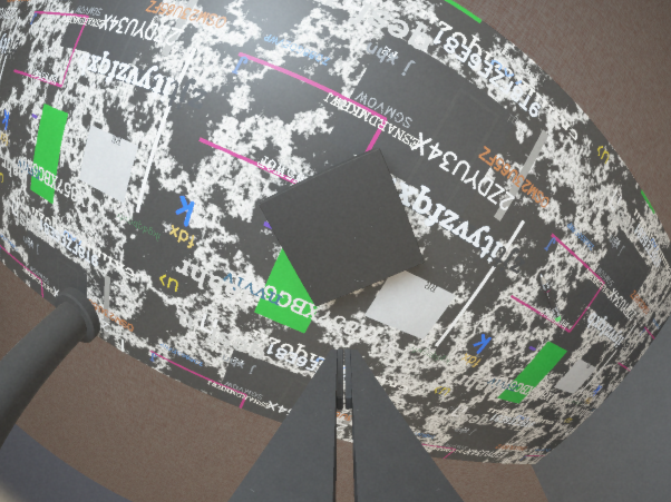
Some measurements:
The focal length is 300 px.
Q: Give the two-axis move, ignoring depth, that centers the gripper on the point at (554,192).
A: right 24.4 cm, up 4.8 cm
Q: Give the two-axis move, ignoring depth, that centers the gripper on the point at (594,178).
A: right 31.3 cm, up 7.2 cm
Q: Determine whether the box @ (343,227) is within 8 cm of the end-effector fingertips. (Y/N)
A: N
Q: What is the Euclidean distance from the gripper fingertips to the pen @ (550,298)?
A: around 34.3 cm
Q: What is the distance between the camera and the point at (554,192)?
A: around 29.2 cm
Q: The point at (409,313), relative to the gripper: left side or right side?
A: right
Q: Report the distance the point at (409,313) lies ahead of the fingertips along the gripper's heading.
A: around 19.7 cm
